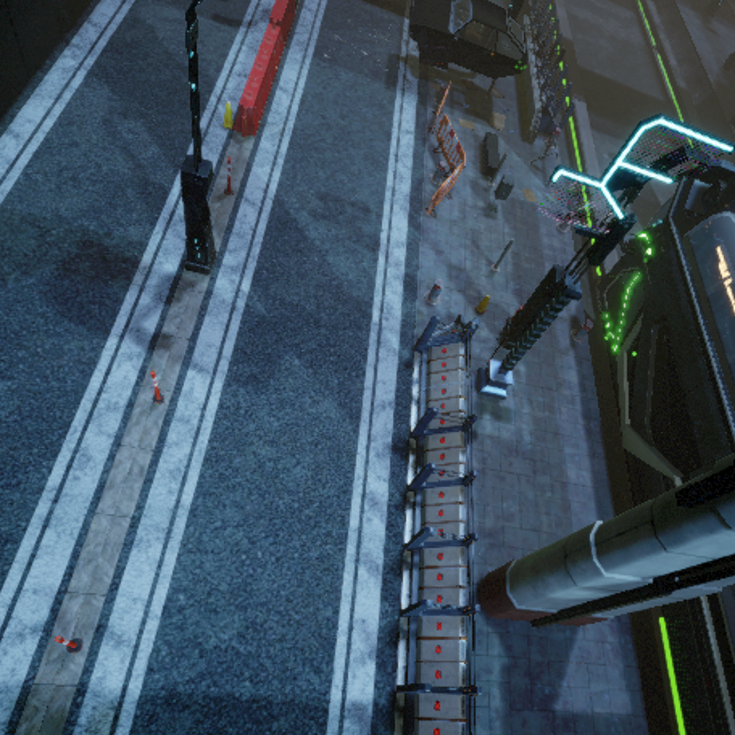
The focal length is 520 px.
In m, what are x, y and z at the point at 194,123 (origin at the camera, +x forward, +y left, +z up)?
(9.30, 2.77, 3.93)

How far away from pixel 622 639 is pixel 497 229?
37.2ft

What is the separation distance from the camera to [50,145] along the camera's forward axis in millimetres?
13006

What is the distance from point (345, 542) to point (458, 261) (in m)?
8.39

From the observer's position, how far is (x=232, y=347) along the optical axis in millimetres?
11150

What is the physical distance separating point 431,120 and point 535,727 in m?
17.2

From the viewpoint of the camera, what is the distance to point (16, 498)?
8.66 meters

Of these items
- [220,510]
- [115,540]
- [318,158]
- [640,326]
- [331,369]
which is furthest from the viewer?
[318,158]

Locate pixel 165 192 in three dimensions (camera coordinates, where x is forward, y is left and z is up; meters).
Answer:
(13.08, 4.61, 3.97)

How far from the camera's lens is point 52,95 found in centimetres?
1390

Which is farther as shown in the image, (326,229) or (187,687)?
(326,229)

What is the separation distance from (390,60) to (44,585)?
60.8 ft

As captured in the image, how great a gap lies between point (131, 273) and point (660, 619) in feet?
45.7

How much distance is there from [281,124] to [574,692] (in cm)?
1570

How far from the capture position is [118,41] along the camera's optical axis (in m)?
15.7

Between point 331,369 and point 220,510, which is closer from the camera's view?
point 220,510

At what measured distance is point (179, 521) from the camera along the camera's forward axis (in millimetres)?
8964

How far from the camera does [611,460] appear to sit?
1298 centimetres

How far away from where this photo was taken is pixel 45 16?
1417 centimetres

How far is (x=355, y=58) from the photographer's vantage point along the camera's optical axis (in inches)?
727

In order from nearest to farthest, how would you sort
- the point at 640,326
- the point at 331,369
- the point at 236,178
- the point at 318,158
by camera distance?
the point at 331,369 → the point at 640,326 → the point at 236,178 → the point at 318,158

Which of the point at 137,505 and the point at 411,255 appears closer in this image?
the point at 137,505

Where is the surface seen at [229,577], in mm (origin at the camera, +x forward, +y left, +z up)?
(8614, 2287, -3569)
